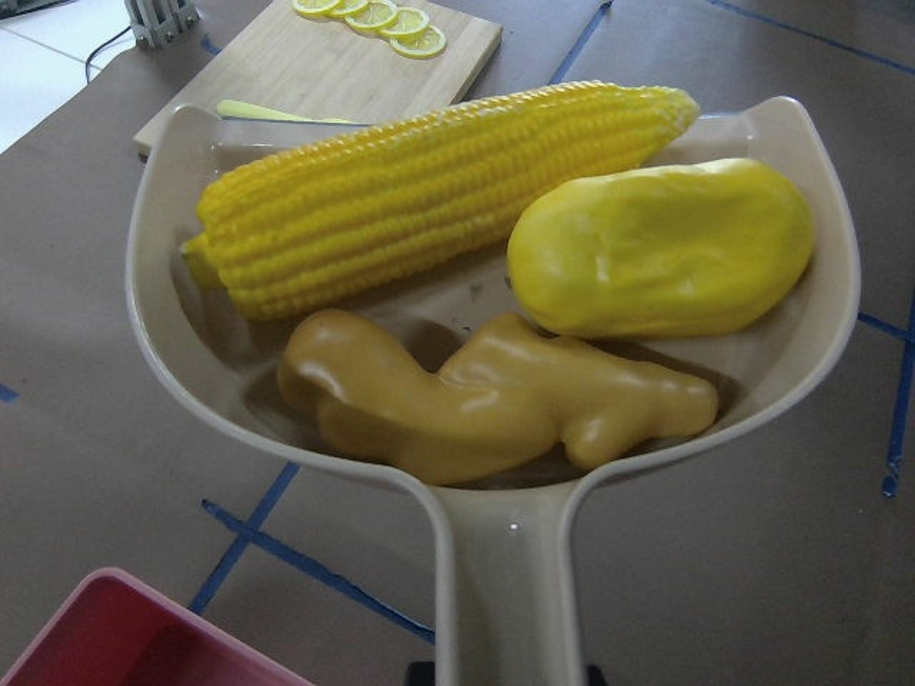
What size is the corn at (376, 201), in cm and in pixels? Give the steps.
Physical size ≈ 17.6 cm
Endpoints: (190, 269), (684, 91)
Size in pixels = sqrt((684 - 190)^2 + (269 - 91)^2) = 525 px
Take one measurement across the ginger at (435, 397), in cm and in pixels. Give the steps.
Physical size ≈ 12.1 cm
Endpoints: (281, 394), (716, 404)
Size in pixels = sqrt((716 - 281)^2 + (404 - 394)^2) = 435 px
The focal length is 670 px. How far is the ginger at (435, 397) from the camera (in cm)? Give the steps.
Depth = focal length * physical size / size in pixels = 670 * 12.1 / 435 = 18.6 cm
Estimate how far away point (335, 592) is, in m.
0.430
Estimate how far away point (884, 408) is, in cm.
53.0
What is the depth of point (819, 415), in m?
0.523
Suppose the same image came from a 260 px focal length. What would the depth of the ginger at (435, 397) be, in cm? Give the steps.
Depth = focal length * physical size / size in pixels = 260 * 12.1 / 435 = 7.2 cm
